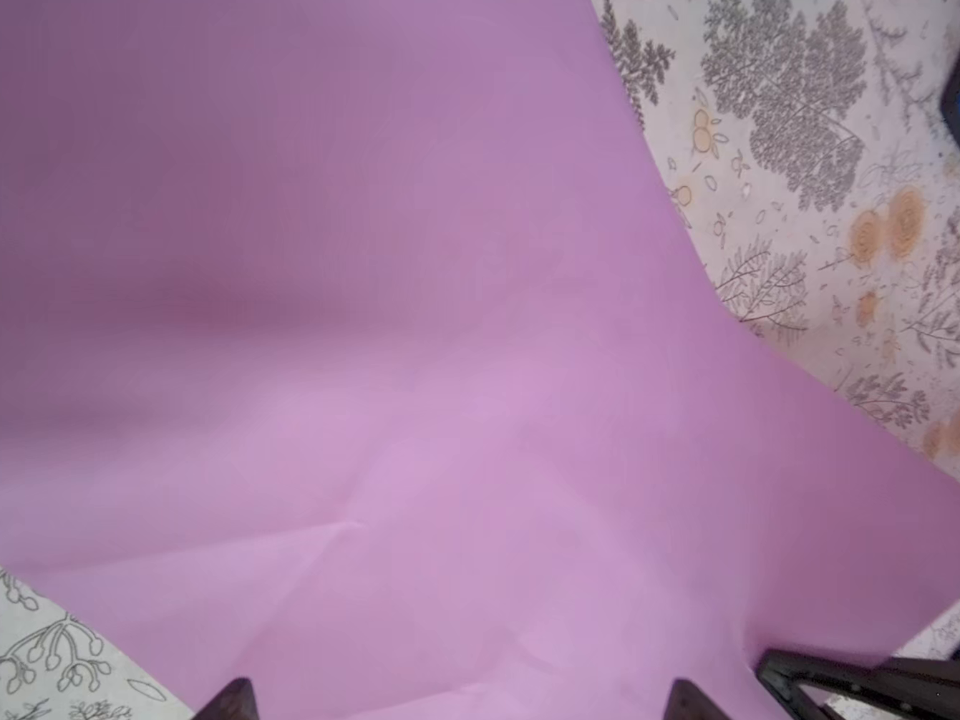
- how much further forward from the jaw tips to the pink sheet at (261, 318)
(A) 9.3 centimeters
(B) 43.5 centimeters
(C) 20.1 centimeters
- (A)
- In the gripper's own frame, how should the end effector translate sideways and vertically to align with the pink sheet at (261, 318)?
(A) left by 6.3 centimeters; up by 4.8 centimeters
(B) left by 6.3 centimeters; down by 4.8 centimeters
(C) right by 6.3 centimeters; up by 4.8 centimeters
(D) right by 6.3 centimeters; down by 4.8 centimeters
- (A)
